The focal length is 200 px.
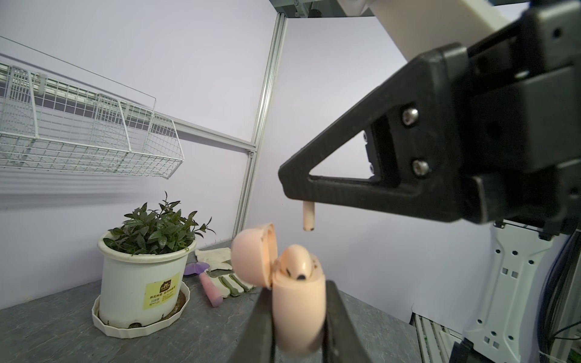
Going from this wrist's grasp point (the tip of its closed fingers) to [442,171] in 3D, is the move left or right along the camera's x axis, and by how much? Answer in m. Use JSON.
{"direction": "right", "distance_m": 0.050}

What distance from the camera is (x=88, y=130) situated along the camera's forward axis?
43.9 centimetres

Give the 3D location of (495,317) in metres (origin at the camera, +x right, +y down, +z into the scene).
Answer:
(0.298, 0.191, 0.299)

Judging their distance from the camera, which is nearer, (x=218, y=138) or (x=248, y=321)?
(x=248, y=321)

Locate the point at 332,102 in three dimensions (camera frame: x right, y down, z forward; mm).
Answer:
(157, -285, 804)

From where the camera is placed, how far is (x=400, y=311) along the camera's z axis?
66.8 cm

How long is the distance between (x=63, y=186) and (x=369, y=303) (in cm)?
89.3

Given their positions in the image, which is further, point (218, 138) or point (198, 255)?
point (218, 138)

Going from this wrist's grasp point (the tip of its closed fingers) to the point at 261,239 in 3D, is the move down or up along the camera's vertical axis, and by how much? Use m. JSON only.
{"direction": "up", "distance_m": 0.028}

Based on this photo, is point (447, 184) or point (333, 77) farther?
point (333, 77)

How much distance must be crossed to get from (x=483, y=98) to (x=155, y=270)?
0.474 metres

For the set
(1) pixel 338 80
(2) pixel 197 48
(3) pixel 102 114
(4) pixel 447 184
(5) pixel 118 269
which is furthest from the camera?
(1) pixel 338 80

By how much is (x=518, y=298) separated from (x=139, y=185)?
0.813 m

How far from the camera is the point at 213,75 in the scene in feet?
2.244

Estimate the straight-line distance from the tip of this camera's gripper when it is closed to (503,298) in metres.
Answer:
0.382

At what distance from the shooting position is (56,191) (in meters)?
0.433

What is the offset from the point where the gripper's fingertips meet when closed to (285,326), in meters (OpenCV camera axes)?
(-0.003, -0.004, -0.027)

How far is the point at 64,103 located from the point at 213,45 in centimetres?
42.6

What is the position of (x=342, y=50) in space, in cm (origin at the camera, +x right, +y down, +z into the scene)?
(19.4, -47.0, 79.7)

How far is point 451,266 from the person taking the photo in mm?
624

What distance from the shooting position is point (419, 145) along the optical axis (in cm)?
7.1

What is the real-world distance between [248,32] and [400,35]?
85.8 cm

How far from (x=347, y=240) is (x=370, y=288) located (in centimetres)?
16.6

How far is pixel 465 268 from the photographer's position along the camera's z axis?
610mm

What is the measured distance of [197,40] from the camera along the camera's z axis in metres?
0.612

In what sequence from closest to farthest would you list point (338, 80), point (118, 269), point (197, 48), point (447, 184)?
point (447, 184) → point (118, 269) → point (197, 48) → point (338, 80)

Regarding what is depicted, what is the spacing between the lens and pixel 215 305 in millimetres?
476
